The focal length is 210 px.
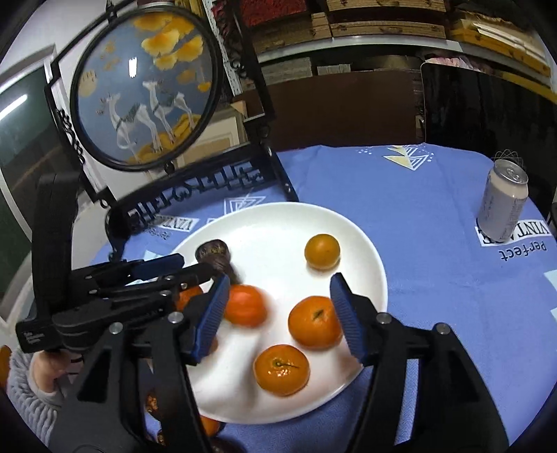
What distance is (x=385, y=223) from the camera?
251mm

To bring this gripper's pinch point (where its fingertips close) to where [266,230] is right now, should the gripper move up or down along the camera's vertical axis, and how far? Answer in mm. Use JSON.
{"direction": "up", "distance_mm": 24}

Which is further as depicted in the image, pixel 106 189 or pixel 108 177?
pixel 108 177

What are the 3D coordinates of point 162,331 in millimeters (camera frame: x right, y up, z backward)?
(-45, -43, -65)

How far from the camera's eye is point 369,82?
0.719 m

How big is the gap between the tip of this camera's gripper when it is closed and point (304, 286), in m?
0.091

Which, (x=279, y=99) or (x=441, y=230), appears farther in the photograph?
(x=279, y=99)

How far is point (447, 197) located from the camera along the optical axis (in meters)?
0.245

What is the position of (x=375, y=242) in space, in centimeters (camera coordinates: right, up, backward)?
(11.4, -2.5, -23.4)

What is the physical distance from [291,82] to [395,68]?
1.638 ft

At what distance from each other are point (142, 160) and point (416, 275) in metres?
0.438

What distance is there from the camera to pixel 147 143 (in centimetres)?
30.0

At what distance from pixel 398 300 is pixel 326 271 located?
81 millimetres

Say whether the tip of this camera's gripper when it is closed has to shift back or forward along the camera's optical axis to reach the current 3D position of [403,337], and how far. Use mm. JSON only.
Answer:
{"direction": "back", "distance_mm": 67}

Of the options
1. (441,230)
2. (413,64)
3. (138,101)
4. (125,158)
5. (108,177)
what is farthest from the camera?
(108,177)

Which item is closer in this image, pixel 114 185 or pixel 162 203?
pixel 162 203

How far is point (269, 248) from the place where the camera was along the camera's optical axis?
10.33 inches

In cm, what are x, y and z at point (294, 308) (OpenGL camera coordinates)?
(1.3, -6.9, -16.0)

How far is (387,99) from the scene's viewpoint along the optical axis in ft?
2.395

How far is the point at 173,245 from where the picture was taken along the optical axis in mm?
333

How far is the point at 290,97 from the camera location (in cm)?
90.5

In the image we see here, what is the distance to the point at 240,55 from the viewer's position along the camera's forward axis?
25.4cm

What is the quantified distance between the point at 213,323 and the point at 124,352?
0.046m

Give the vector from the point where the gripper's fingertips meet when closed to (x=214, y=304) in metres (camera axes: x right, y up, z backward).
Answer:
(-0.032, -0.004, 0.034)

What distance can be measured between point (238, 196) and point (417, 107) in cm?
86.1

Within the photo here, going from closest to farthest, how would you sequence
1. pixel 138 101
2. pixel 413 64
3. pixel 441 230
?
pixel 441 230 < pixel 138 101 < pixel 413 64

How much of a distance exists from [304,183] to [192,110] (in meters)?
0.228
